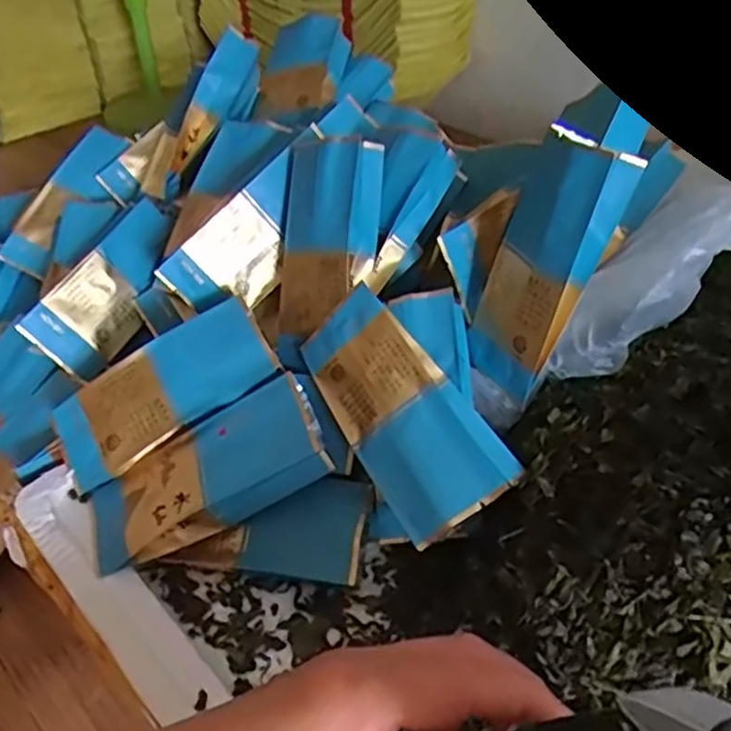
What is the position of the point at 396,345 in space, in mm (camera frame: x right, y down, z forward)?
(15, -10, 356)

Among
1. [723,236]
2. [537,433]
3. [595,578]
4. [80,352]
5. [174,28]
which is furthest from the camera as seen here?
[174,28]

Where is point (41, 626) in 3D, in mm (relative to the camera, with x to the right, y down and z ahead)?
(-170, 137, 373)

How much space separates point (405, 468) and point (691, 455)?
12.6cm

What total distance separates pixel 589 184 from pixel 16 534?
1.070ft

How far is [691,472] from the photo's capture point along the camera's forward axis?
30.2cm

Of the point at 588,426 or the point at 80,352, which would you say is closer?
the point at 588,426

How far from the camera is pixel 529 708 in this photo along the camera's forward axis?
222 millimetres

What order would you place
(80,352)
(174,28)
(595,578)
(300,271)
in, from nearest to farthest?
(595,578)
(300,271)
(80,352)
(174,28)

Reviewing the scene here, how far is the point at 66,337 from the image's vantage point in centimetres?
43.4

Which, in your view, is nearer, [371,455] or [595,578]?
[595,578]

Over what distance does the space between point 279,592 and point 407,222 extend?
0.212 meters

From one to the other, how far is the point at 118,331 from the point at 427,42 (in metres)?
0.442

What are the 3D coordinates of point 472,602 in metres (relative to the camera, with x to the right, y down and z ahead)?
(0.049, 0.109, 0.325)

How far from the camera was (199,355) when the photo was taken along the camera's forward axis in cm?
38.7

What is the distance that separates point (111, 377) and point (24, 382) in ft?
0.294

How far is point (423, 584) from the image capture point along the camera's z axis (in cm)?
36.7

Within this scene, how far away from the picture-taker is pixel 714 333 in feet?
1.305

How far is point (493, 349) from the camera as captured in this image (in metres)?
0.378

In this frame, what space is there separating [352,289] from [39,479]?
0.195 m

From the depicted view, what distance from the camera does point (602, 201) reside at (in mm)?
315

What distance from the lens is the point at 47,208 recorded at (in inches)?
20.28
